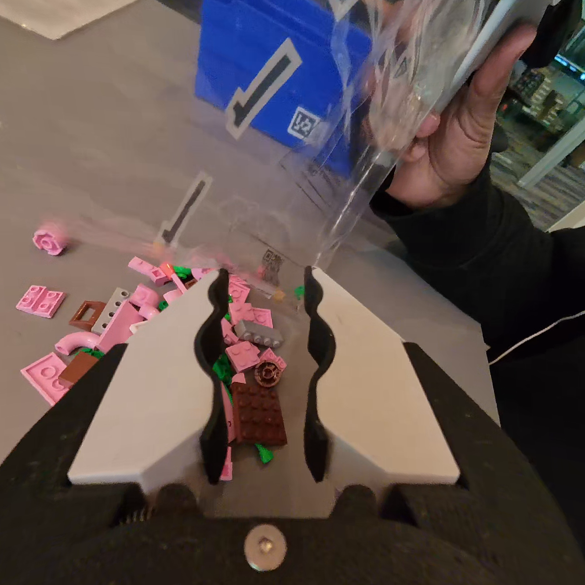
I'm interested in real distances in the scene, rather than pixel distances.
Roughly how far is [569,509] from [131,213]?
34.4 cm

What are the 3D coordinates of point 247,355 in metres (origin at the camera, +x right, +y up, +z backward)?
(-0.027, -0.038, -0.207)

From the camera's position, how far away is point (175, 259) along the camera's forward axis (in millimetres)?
239

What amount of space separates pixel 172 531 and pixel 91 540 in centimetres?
1.2

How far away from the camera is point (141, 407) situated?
7.3 cm

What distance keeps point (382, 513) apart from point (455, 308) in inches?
12.95

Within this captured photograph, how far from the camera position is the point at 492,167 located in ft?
11.74

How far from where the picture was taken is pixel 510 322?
0.36 metres

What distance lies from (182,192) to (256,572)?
0.940 ft

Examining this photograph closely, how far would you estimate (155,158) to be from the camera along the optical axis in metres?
0.31

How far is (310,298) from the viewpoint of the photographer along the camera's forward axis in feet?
0.42

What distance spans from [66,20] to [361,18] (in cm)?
40.8

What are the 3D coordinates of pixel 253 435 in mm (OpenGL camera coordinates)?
(-21, -74, -177)

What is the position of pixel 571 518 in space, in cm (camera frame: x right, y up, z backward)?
(16.6, -13.7, -21.8)

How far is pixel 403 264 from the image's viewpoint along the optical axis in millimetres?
369

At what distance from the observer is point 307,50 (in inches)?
13.89

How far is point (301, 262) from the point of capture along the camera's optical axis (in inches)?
8.53
